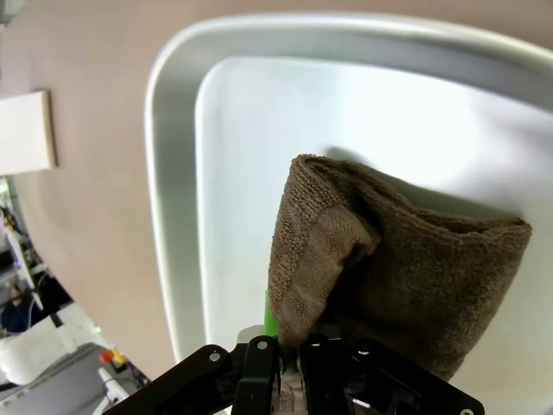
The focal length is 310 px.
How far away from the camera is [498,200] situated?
0.331 feet

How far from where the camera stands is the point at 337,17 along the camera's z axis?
92mm

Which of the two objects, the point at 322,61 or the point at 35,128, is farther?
the point at 35,128

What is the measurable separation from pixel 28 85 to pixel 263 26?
0.49 metres

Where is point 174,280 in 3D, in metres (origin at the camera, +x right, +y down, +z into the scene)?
(-0.070, 0.046, 0.208)

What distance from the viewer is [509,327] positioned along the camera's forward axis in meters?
0.11

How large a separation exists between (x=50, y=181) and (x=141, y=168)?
0.966 feet

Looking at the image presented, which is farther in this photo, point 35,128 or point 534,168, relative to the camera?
point 35,128

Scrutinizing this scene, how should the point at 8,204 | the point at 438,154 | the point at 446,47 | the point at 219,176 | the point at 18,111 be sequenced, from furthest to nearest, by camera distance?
the point at 8,204, the point at 18,111, the point at 219,176, the point at 438,154, the point at 446,47

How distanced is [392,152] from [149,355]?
401mm

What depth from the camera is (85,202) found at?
32.3 centimetres

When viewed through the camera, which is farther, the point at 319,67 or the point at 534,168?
the point at 319,67

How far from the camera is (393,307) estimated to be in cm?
11.4

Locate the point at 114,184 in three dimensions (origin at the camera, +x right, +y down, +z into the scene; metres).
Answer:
(-0.149, -0.027, 0.264)

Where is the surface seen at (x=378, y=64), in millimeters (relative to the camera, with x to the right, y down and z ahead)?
(40, -58, 109)

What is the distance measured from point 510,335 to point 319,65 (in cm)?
15.2

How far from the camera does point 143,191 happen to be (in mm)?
236

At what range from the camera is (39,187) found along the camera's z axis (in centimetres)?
45.4

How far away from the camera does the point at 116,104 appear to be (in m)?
0.22

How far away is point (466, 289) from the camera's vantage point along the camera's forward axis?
0.10m

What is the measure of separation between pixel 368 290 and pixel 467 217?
48 mm

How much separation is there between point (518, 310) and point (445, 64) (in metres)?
0.11

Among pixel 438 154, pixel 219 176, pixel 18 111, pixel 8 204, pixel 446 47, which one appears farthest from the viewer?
pixel 8 204
